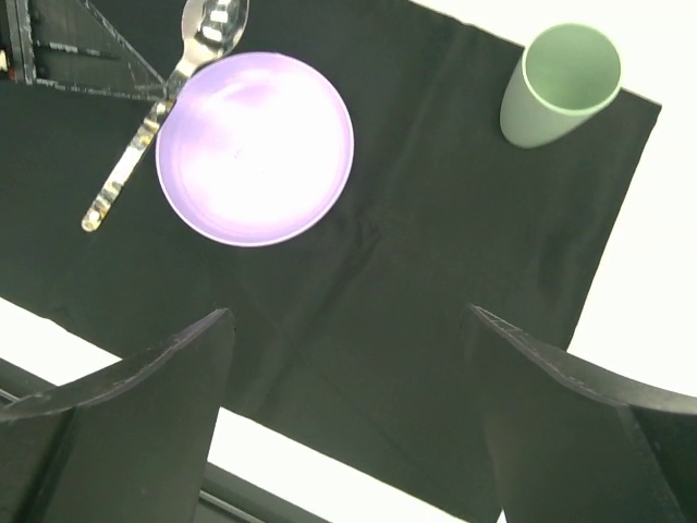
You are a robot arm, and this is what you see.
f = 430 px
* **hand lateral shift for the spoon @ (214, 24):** 10.2 cm left
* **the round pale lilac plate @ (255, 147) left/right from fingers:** 9.8 cm left
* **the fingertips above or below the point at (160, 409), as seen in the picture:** above
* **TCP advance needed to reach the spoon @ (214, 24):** 26.4 cm
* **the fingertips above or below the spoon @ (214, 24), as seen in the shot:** below
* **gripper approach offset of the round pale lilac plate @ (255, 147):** 29.6 cm
